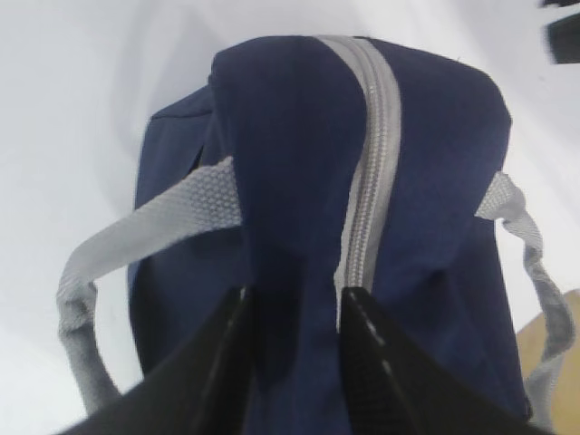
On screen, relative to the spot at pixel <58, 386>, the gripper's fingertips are higher.
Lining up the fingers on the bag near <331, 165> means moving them 0.009 metres to the right and 0.037 metres up.
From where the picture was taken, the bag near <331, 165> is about 0.128 metres away.
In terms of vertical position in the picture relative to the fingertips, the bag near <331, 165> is further up.
